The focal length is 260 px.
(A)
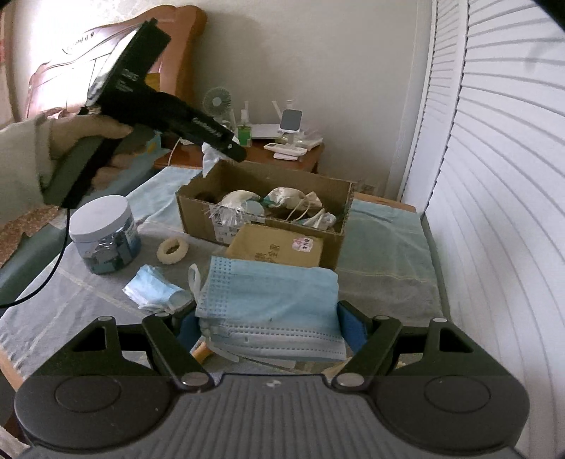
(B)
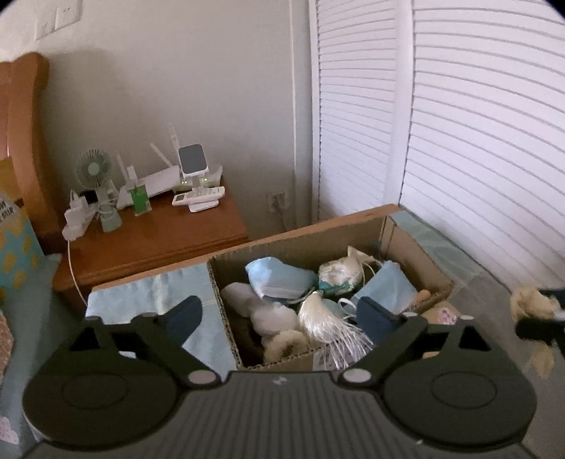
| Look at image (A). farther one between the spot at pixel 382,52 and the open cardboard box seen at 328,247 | The spot at pixel 382,52. |
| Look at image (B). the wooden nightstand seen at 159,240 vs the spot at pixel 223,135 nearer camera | The wooden nightstand seen at 159,240. |
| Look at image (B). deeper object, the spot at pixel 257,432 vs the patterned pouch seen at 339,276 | The patterned pouch seen at 339,276. |
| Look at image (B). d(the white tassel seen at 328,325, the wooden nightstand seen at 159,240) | 438 mm. |
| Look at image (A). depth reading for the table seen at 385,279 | 310 mm. |
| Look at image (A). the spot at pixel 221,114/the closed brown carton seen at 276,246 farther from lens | The spot at pixel 221,114. |
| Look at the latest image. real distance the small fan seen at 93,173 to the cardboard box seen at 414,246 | 661 mm. |
